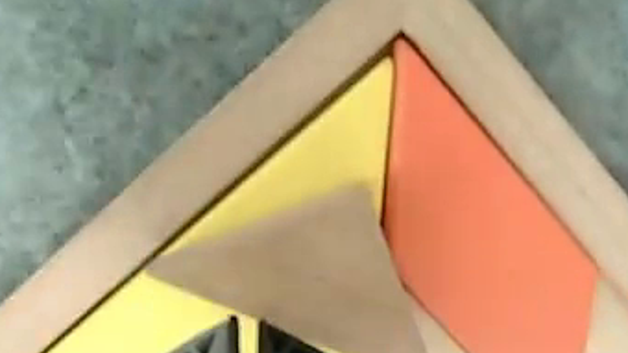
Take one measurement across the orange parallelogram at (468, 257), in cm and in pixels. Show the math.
Real size ≈ 2.3 cm
Endpoints: (417, 301), (538, 200)
Size in the image = √((538 − 417)² + (301 − 200)²) = 158 px
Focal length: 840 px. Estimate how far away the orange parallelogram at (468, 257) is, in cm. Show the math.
Depth = focal length × real size / size in the image = 840 × 2.3 / 158 = 12.2 cm
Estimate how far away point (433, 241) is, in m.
0.12
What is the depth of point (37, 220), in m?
0.13
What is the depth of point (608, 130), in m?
0.13
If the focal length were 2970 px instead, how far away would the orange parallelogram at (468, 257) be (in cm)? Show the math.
Depth = focal length × real size / size in the image = 2970 × 2.3 / 158 = 43.2 cm
